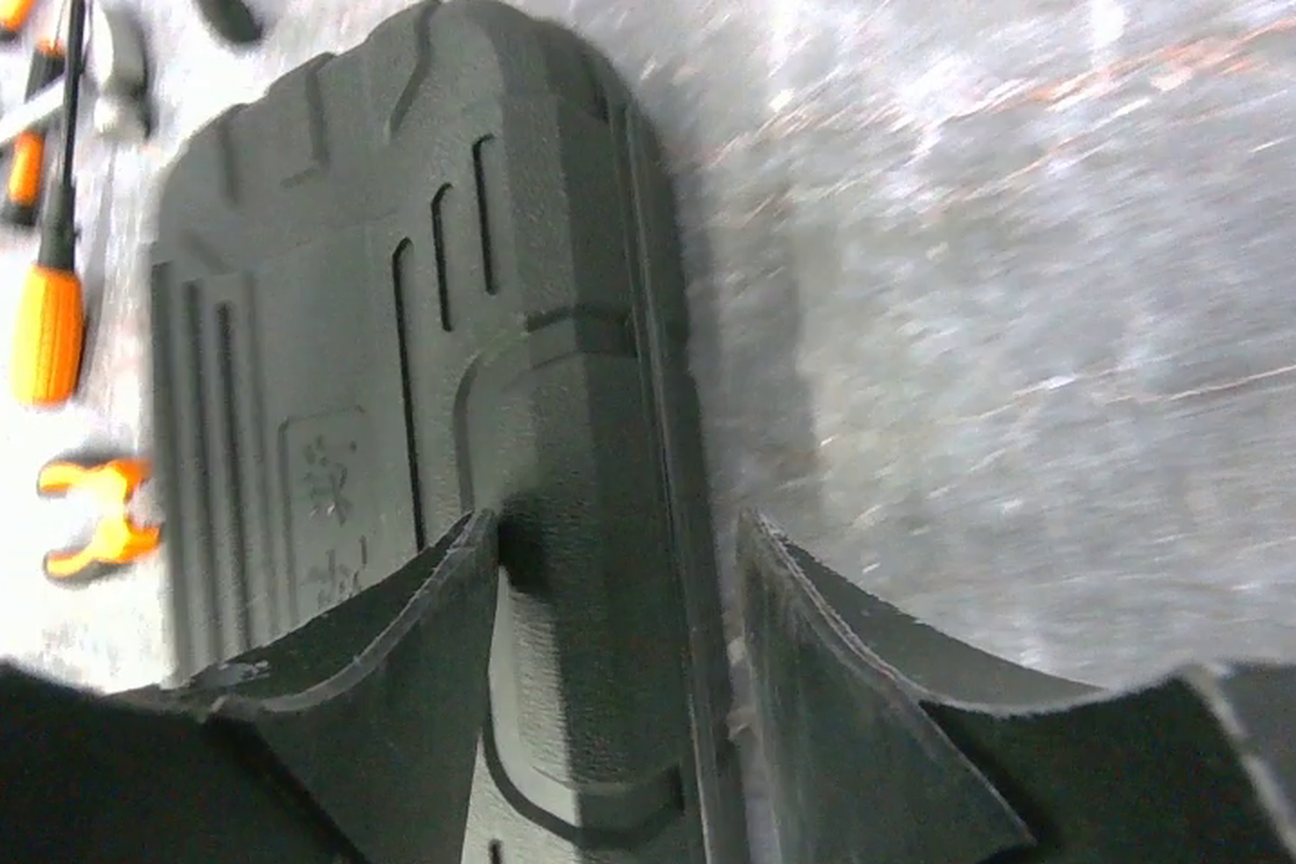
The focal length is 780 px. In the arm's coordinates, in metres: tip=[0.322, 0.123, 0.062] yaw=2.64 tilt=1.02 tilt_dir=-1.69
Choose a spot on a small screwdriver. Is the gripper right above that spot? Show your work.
Small screwdriver: pixel (51, 311)
Spot straight below the gripper: (619, 526)
Error right in the picture ~ -0.329 m
Error up in the picture ~ 0.081 m
Picture right, in the arm's axes = (cos(yaw), sin(yaw)) = (cos(2.64), sin(2.64)) = (-0.877, 0.481)
Picture up, in the arm's axes = (-sin(yaw), cos(yaw)) = (-0.481, -0.877)
Move = error right * picture right + error up * picture up = -0.329 * (-0.877, 0.481) + 0.081 * (-0.481, -0.877) = (0.250, -0.229) m
Target = tip + move = (0.322, 0.123) + (0.250, -0.229) = (0.572, -0.106) m
Length of the move = sqrt(0.250**2 + (-0.229)**2) = 0.339 m
Lined up (within 0.02 m)? 0.339 >= 0.02, so no
